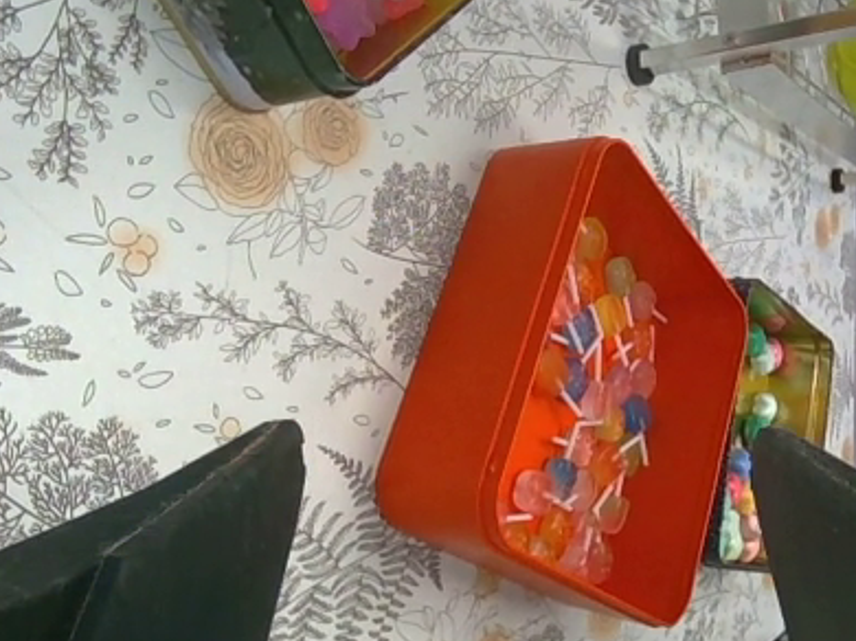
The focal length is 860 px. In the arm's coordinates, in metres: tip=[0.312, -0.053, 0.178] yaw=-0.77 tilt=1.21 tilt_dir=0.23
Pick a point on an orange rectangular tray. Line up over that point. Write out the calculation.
Orange rectangular tray: at (475, 424)
Going straight down, the gripper lands at: (64, 410)
Offset right in the picture ≈ 0.131 m
Offset up in the picture ≈ -0.008 m
Picture right, in the arm's axes = (cos(yaw), sin(yaw)) = (cos(-0.77), sin(-0.77)) = (0.718, -0.696)
Picture up, in the arm's axes = (-sin(yaw), cos(yaw)) = (0.696, 0.718)
Move = offset right × picture right + offset up × picture up = 0.131 × (0.718, -0.696) + (-0.008) × (0.696, 0.718) = (0.088, -0.097) m
New position = tip + move = (0.312, -0.053) + (0.088, -0.097) = (0.400, -0.150) m
Distance to move = √(0.088² + (-0.097)²) = 0.131 m
Lined up before the move (within 0.02 m)? 0.131 ≥ 0.02, so no
